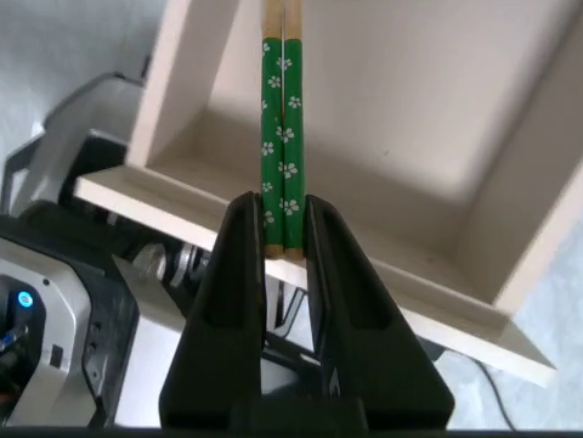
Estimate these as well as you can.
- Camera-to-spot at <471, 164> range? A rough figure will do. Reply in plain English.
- The camera sees the spot at <471, 164> at a depth of 0.46 m.
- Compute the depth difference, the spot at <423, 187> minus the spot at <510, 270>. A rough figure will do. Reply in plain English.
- Subtracting the depth of the spot at <510, 270> from that of the spot at <423, 187> gives 0.13 m.
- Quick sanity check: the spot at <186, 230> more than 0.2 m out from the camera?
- yes
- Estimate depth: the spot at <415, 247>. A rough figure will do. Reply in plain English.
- From where the picture was taken, the spot at <415, 247> is about 0.47 m away.
